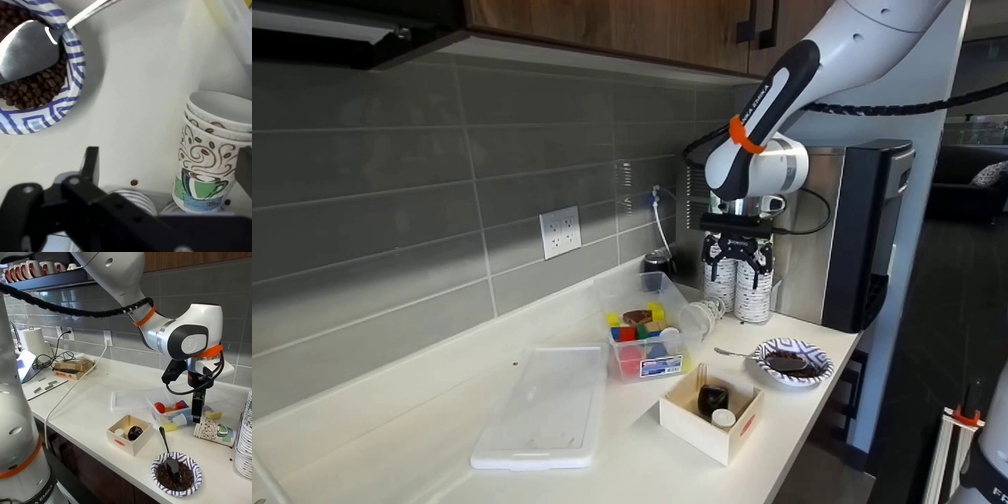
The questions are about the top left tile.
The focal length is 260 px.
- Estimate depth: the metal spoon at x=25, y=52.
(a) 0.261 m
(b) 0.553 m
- (a)
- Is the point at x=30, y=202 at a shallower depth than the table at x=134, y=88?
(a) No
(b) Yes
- (b)
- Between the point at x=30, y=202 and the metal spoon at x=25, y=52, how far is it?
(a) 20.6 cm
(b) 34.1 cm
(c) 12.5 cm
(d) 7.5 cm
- (a)
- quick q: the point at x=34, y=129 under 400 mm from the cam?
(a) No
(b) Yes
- (b)
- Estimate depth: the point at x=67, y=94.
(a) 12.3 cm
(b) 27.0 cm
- (b)
